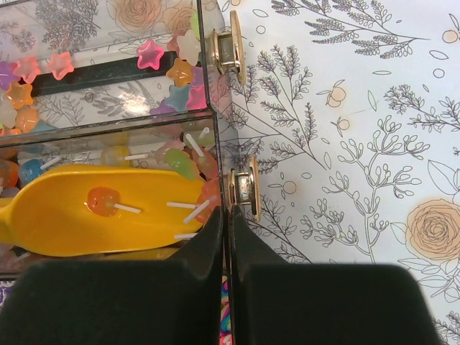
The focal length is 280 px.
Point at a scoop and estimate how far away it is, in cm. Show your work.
Location: (48, 221)
Edges: (101, 166), (101, 252)
Apparent size = 252 − 166 = 86 px
Real size ≈ 5.9 cm
Depth = focal length × real size / apparent size = 280 × 5.9 / 86 = 19.2 cm
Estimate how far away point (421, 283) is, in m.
0.18
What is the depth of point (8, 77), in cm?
22.2
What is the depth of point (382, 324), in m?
0.03
